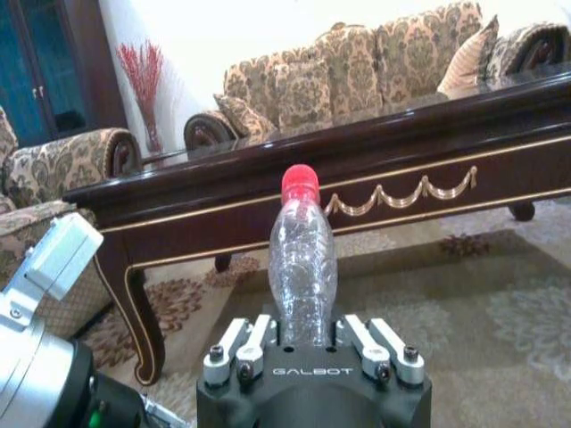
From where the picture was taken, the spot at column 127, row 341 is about 1171 millimetres away.
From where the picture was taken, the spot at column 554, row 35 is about 1527 millimetres away.
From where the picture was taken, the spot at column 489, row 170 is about 676 millimetres away.
